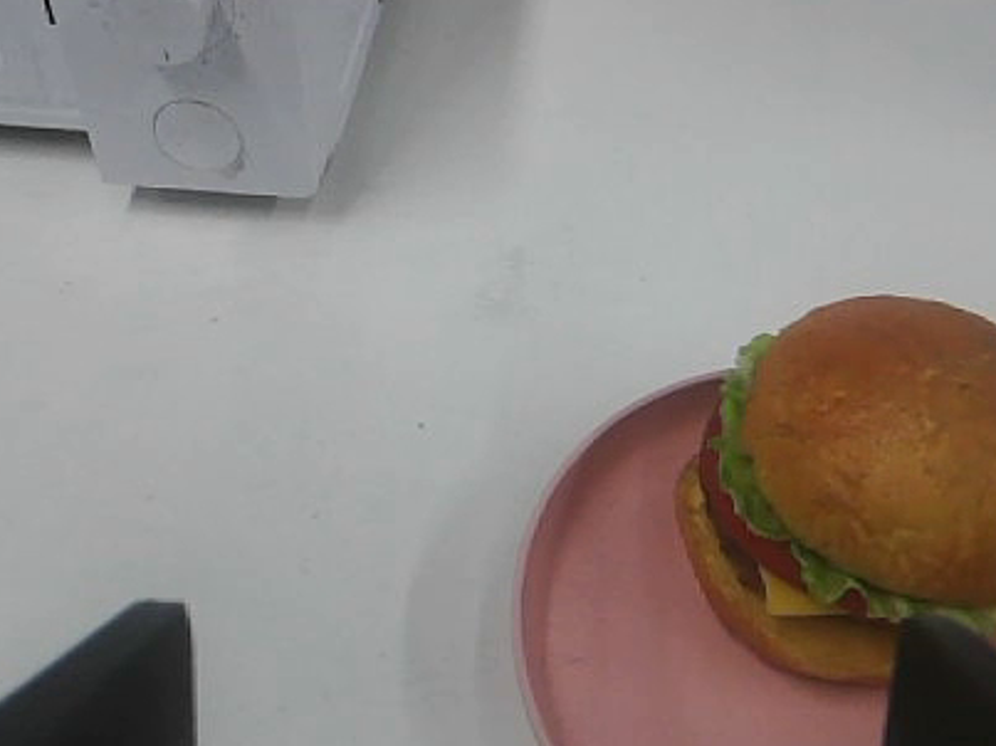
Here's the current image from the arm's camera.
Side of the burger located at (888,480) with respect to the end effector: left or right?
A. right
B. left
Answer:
A. right
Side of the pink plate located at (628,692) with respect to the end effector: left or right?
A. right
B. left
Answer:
A. right
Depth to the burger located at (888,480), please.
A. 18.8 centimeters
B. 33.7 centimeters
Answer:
B. 33.7 centimeters
